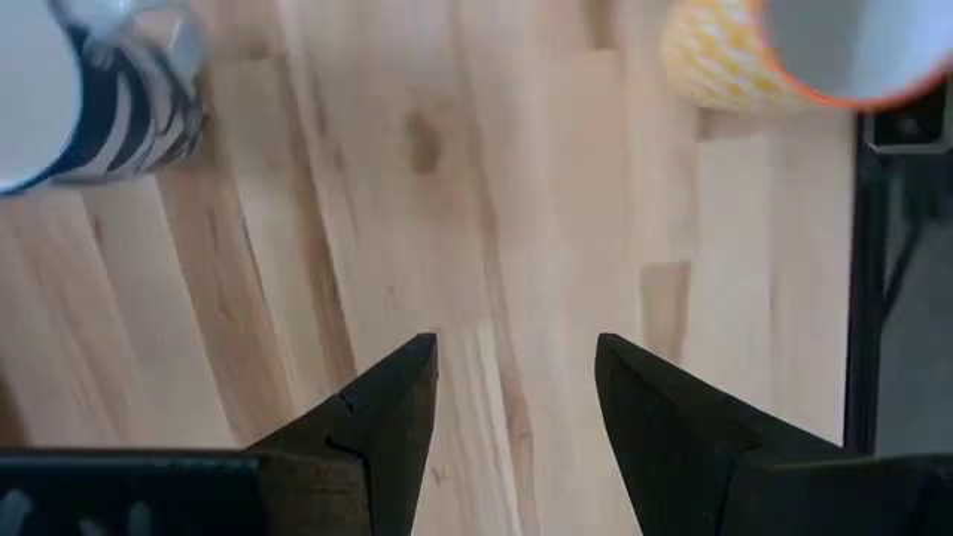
Along where the gripper points, the separation between its tips and the blue-patterned mug is 8 centimeters.
Before approaching the blue-patterned mug, the arm must first move 15 centimeters left and 5 centimeters up.
